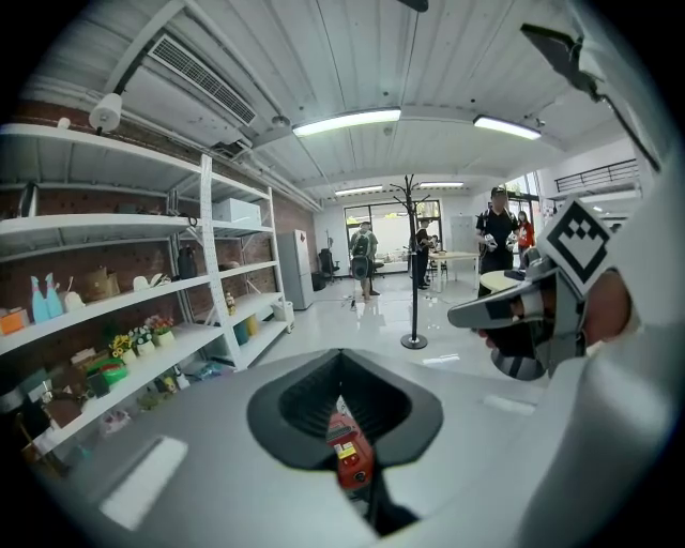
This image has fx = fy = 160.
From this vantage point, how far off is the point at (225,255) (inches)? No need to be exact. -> 69 inches
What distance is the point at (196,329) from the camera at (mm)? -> 990 millimetres
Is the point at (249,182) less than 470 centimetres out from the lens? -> yes
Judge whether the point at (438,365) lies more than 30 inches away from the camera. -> yes
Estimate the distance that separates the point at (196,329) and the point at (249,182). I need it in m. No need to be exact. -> 2.32 metres
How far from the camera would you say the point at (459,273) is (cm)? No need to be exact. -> 430 centimetres
